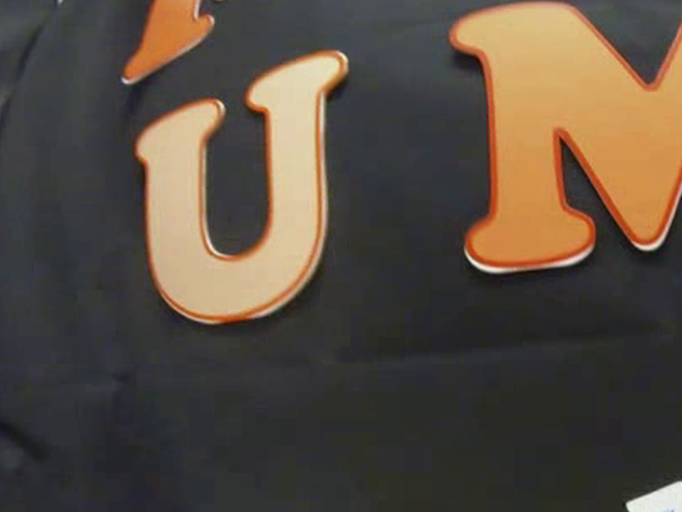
[request] Give me the depth of the surface at [332, 113].
A: 597 mm
B: 1040 mm
C: 1811 mm
D: 343 mm
[reply] A
[request] Determine whether the surface at [500, 97] is positioned at a distance of less than 300 mm from the camera.
A: No
B: Yes
[reply] A
[request] depth from camera for the surface at [487, 170]
A: 2088 mm
B: 268 mm
C: 531 mm
D: 1053 mm
[reply] C
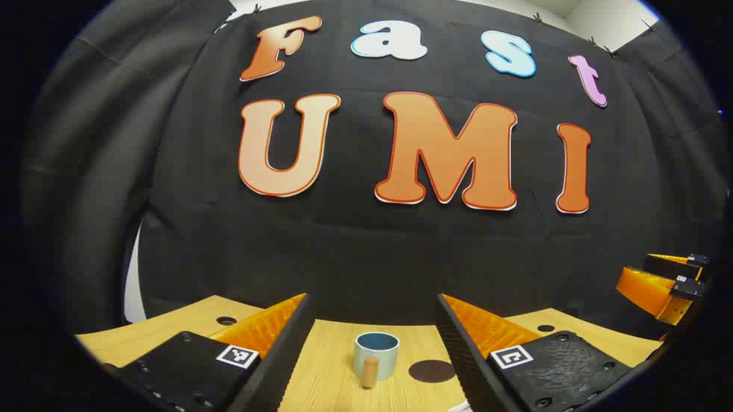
[request] Give me the depth of the pale blue-green cup at pixel [375, 357].
A: 565 mm
B: 338 mm
[reply] B
[request] Determine whether the surface at [194, 144] is positioned at a distance of less than 1300 mm from the camera.
A: Yes
B: No
[reply] A
[request] depth from camera for the surface at [224, 311]
A: 282 mm
B: 65 mm
C: 588 mm
D: 135 mm
[reply] C
